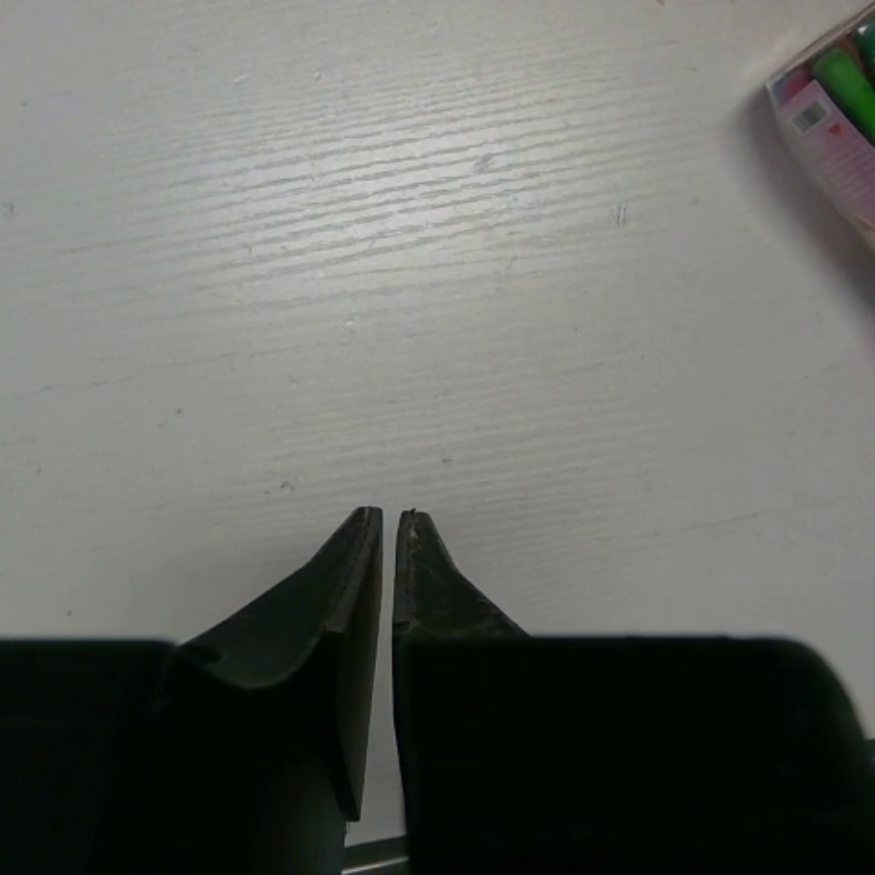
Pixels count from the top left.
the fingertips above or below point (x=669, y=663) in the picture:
above
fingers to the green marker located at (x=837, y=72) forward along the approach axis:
125 mm
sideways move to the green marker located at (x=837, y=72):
right: 122 mm
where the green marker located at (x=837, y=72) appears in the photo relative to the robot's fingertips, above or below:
above
